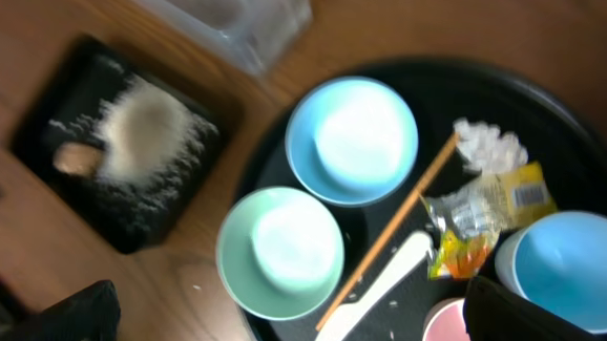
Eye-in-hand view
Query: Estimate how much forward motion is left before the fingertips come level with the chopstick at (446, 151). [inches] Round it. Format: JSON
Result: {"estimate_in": 10}
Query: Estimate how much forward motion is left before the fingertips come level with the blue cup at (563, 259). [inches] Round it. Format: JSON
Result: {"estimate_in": 5}
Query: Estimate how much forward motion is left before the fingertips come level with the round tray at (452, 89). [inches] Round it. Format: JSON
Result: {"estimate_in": 11}
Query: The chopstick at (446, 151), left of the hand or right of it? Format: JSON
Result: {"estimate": "right"}
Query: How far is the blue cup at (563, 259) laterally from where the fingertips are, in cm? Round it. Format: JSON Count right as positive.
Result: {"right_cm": 20}
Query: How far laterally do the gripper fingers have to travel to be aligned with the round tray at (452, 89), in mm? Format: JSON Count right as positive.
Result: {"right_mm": 163}
